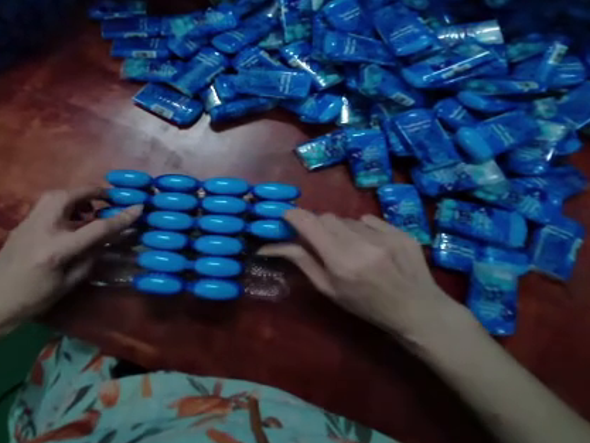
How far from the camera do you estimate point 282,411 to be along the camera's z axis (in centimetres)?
35.2

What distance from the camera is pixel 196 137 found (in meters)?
0.436

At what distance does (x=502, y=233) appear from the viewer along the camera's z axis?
1.457ft

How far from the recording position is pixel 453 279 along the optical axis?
0.478 meters

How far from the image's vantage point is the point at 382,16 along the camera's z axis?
397mm

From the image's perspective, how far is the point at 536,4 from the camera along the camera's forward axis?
0.443 m

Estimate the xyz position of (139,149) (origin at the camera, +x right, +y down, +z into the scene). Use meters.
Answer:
(-0.154, -0.088, 0.427)

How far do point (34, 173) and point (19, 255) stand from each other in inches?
5.63

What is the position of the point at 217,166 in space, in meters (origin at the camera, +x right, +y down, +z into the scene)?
(-0.074, -0.067, 0.435)

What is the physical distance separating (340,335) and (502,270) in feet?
0.496

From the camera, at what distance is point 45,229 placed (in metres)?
0.301

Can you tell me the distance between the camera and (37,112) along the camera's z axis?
1.328ft

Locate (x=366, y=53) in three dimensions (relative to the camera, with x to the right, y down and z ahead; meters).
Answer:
(0.072, -0.203, 0.397)

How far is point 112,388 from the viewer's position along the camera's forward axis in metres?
0.365
